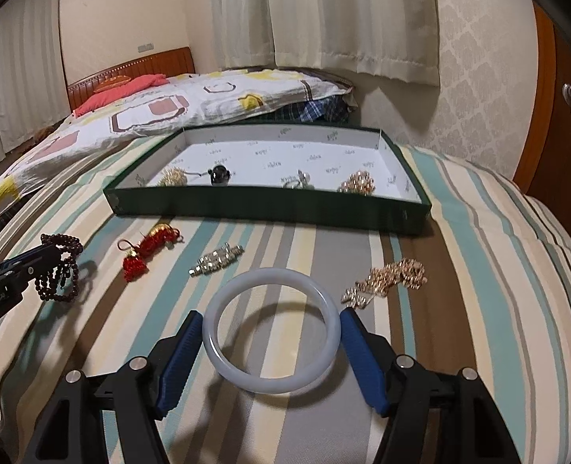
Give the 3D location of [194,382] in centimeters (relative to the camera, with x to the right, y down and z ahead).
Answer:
(-5.0, 8.2, 10.9)

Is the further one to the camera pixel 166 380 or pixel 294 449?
pixel 294 449

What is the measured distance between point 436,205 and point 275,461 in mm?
278

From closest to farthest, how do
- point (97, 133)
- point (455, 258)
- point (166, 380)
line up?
point (166, 380)
point (455, 258)
point (97, 133)

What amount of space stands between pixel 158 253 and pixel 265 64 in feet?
4.473

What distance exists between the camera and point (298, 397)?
0.105 meters

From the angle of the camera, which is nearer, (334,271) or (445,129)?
(334,271)

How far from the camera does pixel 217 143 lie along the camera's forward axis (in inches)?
14.70

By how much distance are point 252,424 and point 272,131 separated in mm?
370

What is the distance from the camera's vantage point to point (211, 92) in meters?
0.737

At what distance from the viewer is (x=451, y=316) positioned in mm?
137

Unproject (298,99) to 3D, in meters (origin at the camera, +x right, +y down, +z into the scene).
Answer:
(0.055, -0.487, 0.795)

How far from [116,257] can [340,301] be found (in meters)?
0.194

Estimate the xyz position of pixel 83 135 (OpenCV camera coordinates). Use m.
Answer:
(-0.608, -0.320, 0.512)

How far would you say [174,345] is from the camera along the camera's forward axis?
0.260 feet

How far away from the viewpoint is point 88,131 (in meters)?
0.530

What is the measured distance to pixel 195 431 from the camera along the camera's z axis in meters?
0.087

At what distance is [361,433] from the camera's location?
8.7cm

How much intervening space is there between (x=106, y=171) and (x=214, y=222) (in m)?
0.292

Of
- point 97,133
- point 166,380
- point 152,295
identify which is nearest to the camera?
point 166,380

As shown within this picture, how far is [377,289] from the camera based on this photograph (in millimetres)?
159

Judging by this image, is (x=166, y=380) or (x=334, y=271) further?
(x=334, y=271)

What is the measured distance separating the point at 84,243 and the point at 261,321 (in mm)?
215
